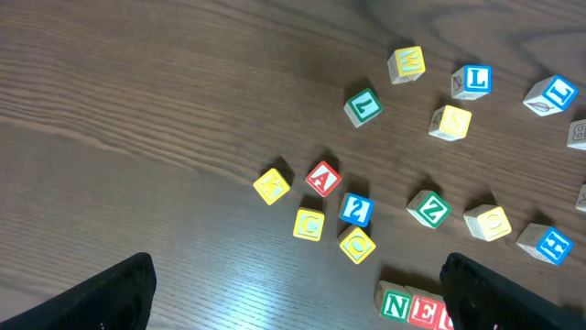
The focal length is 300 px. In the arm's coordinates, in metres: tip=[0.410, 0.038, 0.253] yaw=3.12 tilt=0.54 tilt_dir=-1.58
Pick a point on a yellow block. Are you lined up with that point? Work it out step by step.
Yellow block: at (309, 218)
Where the gripper would land: (294, 212)
Gap right in the image ≈ 0.016 m
Gap up in the image ≈ -0.004 m
Image right, in the arm's axes = (cos(yaw), sin(yaw)) = (cos(3.12), sin(3.12)) = (-1.000, 0.022)
Image up, in the arm's axes = (-sin(yaw), cos(yaw)) = (-0.022, -1.000)
Move = gap right * image right + gap up * image up = 0.016 * (-1.000, 0.022) + (-0.004) * (-0.022, -1.000) = (-0.016, 0.004) m
Target = tip + move = (0.410, 0.038) + (-0.016, 0.004) = (0.394, 0.042) m
Length of the move = sqrt((-0.016)^2 + 0.004^2) = 0.016 m
Lined up (within 0.02 m)? 0.016 < 0.02, so yes
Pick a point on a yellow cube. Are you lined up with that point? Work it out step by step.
Yellow cube: at (271, 186)
Where the gripper would land: (294, 212)
Gap right in the image ≈ -0.026 m
Gap up in the image ≈ 0.030 m
Image right, in the arm's axes = (cos(yaw), sin(yaw)) = (cos(3.12), sin(3.12)) = (-1.000, 0.022)
Image up, in the arm's axes = (-sin(yaw), cos(yaw)) = (-0.022, -1.000)
Move = gap right * image right + gap up * image up = -0.026 * (-1.000, 0.022) + 0.030 * (-0.022, -1.000) = (0.025, -0.031) m
Target = tip + move = (0.410, 0.038) + (0.025, -0.031) = (0.435, 0.007) m
Length of the move = sqrt(0.025^2 + (-0.031)^2) = 0.040 m
Lined up (within 0.02 m)? 0.040 >= 0.02, so no
